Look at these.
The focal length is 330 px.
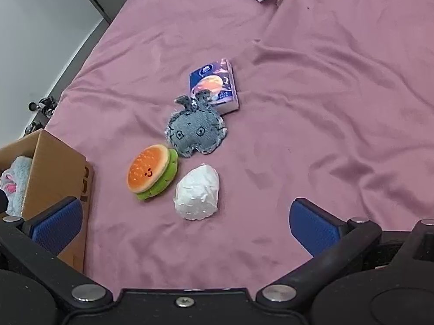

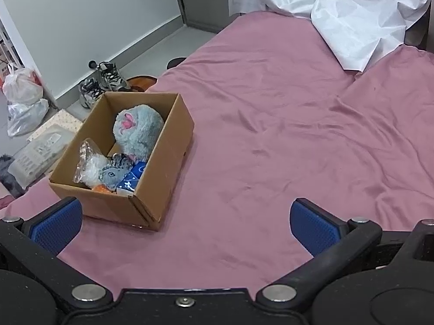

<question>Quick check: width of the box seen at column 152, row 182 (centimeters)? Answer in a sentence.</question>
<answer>For the box seen at column 152, row 182, the width is 17.6 cm.</answer>
